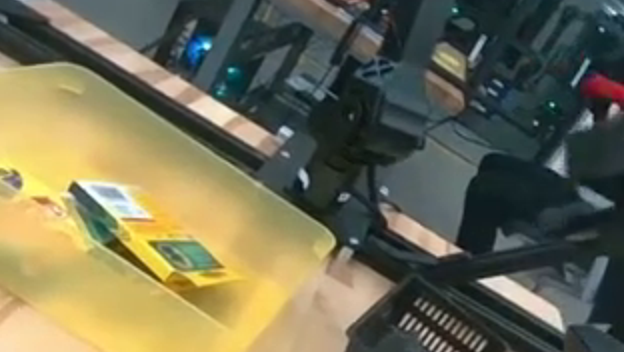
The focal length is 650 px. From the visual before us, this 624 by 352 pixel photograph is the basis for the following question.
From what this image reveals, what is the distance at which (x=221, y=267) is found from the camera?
0.500m

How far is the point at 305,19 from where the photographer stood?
6.158 feet

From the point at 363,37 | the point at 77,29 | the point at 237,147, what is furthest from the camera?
the point at 363,37

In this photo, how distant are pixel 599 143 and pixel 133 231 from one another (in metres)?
0.313

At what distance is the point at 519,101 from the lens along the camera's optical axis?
109.36 inches

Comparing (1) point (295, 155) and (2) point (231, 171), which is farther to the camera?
(1) point (295, 155)

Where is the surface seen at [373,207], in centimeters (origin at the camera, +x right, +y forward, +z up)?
(6.3, 66.2, -3.2)

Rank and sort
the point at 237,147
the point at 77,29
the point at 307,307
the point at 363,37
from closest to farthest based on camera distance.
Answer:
the point at 307,307
the point at 237,147
the point at 77,29
the point at 363,37

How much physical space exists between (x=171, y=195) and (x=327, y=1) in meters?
1.526

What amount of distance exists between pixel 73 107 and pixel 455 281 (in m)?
0.378

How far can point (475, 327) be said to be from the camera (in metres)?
0.559

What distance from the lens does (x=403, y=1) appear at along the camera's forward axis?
24.03 inches

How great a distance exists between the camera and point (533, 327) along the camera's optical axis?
0.696m

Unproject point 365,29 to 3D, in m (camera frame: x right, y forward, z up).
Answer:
(0.152, 1.834, 0.401)

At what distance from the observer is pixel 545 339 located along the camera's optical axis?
692 mm

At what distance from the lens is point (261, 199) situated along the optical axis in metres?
0.544

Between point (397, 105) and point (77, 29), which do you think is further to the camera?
point (77, 29)

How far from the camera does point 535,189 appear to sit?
2305mm

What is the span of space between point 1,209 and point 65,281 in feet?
0.169

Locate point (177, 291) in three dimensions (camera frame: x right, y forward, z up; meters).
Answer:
(-0.090, 0.462, -0.079)

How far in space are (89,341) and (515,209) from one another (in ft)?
6.828

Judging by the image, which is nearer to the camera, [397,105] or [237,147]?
[397,105]

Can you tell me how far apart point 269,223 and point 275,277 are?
0.145 ft
